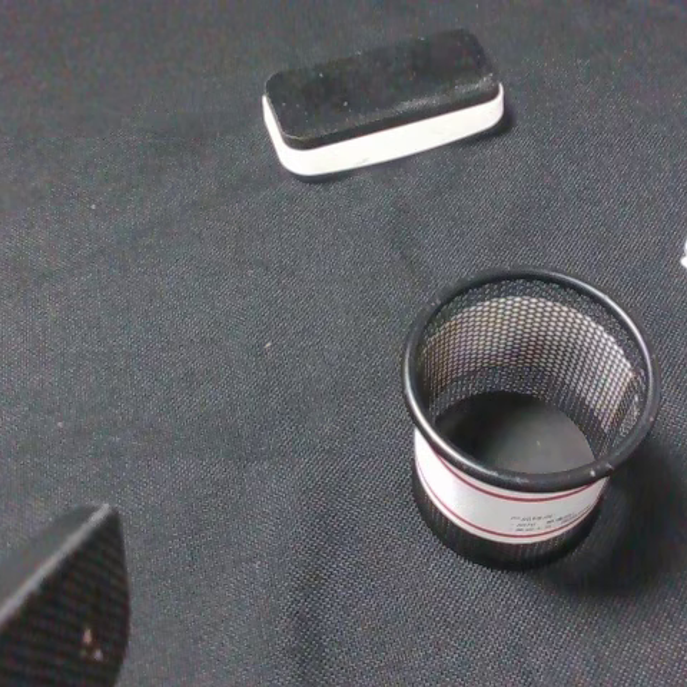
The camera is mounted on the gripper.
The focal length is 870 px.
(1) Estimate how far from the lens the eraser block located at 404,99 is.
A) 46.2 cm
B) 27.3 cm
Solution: A
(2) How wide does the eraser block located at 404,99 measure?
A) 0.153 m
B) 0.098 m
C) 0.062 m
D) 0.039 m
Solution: C
